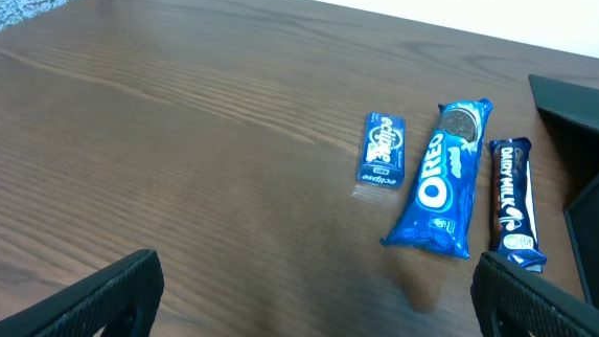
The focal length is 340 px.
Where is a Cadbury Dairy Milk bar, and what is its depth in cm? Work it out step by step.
Position in the image: (513, 216)
Endpoints: (492, 209), (533, 203)
Size in pixels = √((533 - 492)² + (209 - 203)²) = 41 px
True size ≈ 3.3 cm
Distance = focal length × true size / size in pixels = 340 × 3.3 / 41 = 27.4 cm
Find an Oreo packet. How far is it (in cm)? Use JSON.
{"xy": [434, 222], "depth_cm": 23.5}
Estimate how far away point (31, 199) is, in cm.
26.5
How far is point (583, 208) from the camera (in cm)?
27.3
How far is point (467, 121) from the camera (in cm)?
30.8
